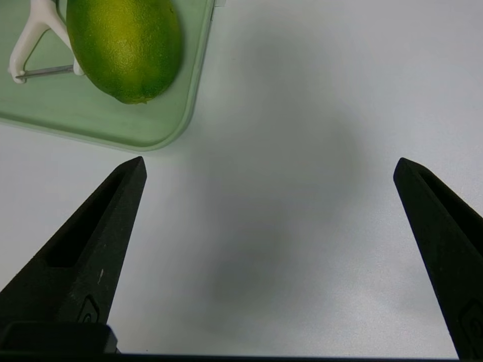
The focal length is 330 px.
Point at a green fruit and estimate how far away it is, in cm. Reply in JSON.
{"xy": [125, 35], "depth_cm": 17.8}
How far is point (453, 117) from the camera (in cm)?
19.2
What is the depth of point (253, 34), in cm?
22.1
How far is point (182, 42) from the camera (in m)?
0.230
